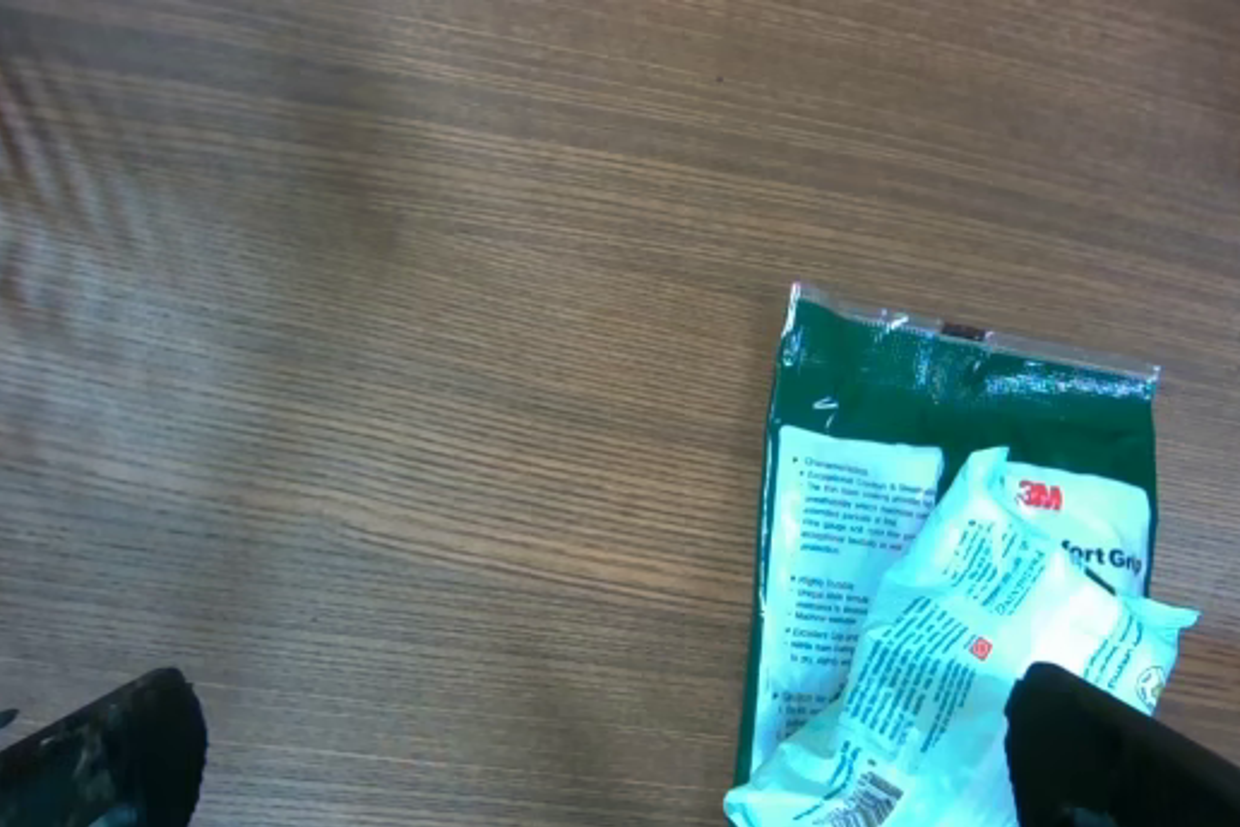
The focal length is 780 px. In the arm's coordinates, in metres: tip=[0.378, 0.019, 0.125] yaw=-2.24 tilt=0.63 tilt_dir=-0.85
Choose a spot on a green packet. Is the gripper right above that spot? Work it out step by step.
Green packet: pixel (909, 393)
Spot straight below the gripper: (545, 626)
Gap right in the picture ≈ 0.114 m
Gap up in the picture ≈ 0.074 m
Picture right, in the arm's axes = (cos(yaw), sin(yaw)) = (cos(-2.24), sin(-2.24)) = (-0.620, -0.784)
Picture up, in the arm's axes = (-sin(yaw), cos(yaw)) = (0.784, -0.620)
Move = gap right × picture right + gap up × picture up = 0.114 × (-0.620, -0.784) + 0.074 × (0.784, -0.620) = (-0.013, -0.135) m
New position = tip + move = (0.378, 0.019) + (-0.013, -0.135) = (0.365, -0.116) m
Distance to move = √((-0.013)² + (-0.135)²) = 0.136 m
Lined up (within 0.02 m)? 0.136 ≥ 0.02, so no
